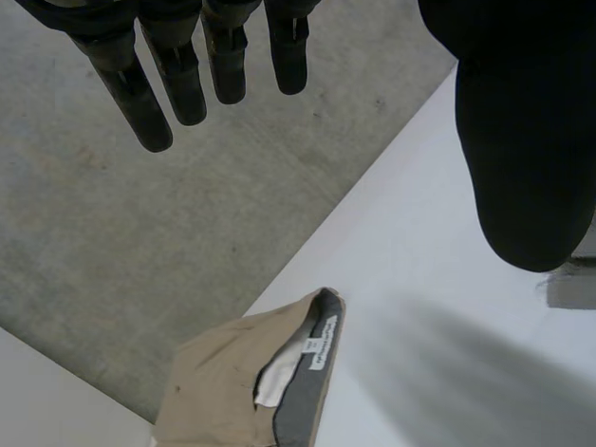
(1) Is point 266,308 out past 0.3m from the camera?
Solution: yes
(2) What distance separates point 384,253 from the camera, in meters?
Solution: 0.452m
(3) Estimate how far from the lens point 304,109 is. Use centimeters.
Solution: 73.7cm
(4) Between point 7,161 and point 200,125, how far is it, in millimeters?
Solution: 328mm
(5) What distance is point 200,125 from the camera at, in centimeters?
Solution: 69.5cm
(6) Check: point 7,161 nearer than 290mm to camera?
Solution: no
